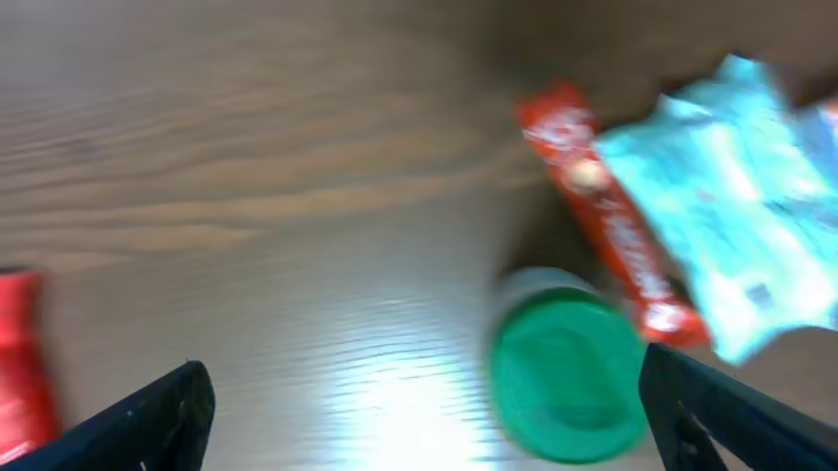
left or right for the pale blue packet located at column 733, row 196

Hmm, right.

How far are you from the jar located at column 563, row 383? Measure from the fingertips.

About 8.6 centimeters from the jar located at column 563, row 383.

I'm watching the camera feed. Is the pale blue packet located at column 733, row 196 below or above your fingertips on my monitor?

In the image, the pale blue packet located at column 733, row 196 is above the fingertips.

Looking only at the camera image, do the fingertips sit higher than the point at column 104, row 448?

Yep.

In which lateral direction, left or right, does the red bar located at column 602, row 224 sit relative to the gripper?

Right, that's it.

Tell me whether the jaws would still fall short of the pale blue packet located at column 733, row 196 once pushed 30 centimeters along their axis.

Nope

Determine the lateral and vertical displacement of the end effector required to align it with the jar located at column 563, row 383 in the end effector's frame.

Move the gripper 5.5 centimeters to the right and 4.5 centimeters down.

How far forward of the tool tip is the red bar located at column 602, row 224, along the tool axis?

About 13.6 centimeters, forward only.

